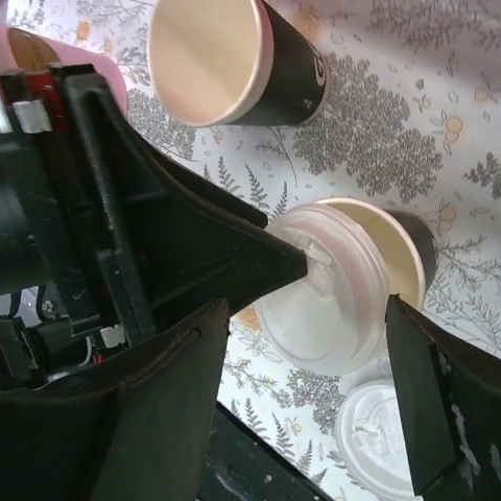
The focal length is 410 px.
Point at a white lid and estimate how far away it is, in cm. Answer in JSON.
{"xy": [368, 428], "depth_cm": 32.2}
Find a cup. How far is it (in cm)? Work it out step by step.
Position in the image: (230, 63)
Endpoints: (148, 63), (325, 63)
Apparent span = 325 − 148 = 177 px
Physical span ≈ 11.9 cm
Depth = focal length × physical span ÷ apparent span = 410 × 11.9 ÷ 177 = 27.6 cm
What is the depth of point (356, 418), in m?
0.326
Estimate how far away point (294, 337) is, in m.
0.221
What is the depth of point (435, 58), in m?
0.273
